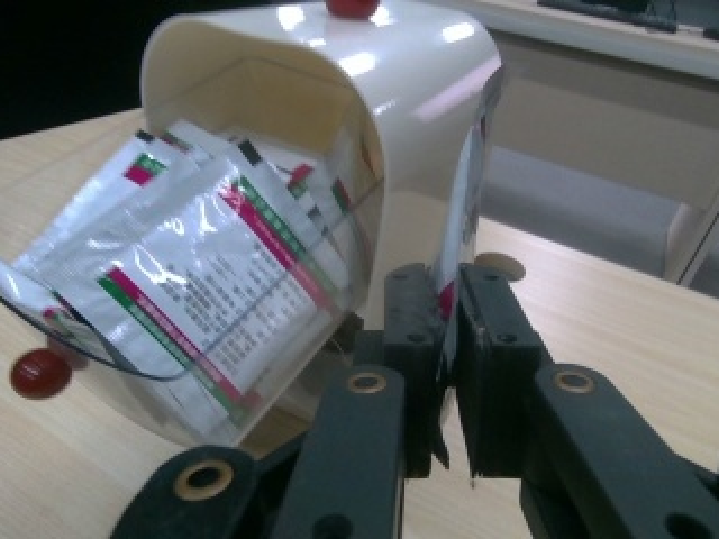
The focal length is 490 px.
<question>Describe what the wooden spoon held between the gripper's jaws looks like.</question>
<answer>The gripper isn't holding a wooden spoon; it's holding a thin, shiny packet.</answer>
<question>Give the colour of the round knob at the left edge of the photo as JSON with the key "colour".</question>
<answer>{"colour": "red"}</answer>
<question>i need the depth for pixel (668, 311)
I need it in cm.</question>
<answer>About 41.4 cm</answer>
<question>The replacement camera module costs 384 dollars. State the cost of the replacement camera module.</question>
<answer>384 dollars</answer>
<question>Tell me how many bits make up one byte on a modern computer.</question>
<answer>Eight bits</answer>
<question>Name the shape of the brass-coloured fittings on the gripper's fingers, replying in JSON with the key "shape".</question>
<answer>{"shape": "ring"}</answer>
